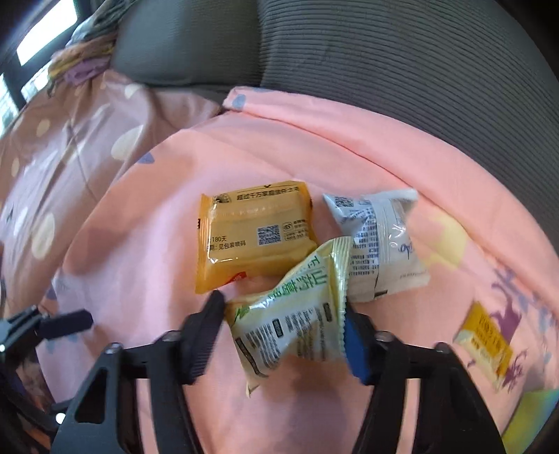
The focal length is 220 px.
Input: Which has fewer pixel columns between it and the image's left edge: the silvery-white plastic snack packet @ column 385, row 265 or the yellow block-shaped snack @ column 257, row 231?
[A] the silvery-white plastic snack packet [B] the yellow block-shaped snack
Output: B
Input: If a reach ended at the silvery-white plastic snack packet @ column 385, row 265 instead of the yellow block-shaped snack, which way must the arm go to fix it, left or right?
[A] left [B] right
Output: A
